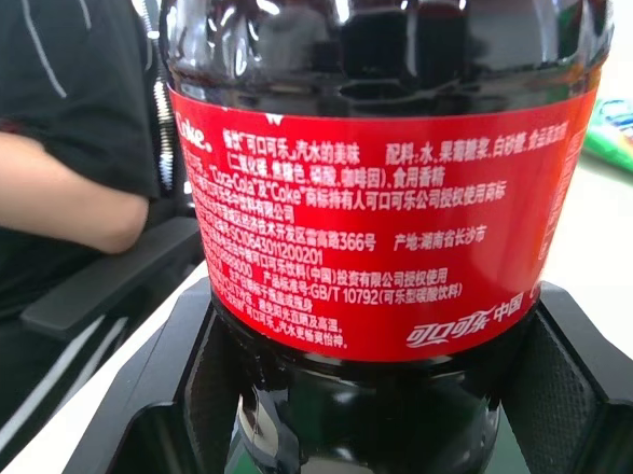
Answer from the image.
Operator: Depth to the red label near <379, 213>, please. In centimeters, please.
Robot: Somewhere near 4.9 centimeters.
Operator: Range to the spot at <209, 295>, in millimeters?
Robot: The spot at <209, 295> sits about 74 millimeters away.
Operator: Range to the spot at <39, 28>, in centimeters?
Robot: I'd estimate 35.3 centimeters.
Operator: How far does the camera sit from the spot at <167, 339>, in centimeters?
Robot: Estimated at 6.6 centimeters.
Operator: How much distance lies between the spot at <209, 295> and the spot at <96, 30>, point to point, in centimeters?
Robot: approx 40.2 centimeters
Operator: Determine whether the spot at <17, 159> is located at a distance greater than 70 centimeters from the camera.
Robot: No
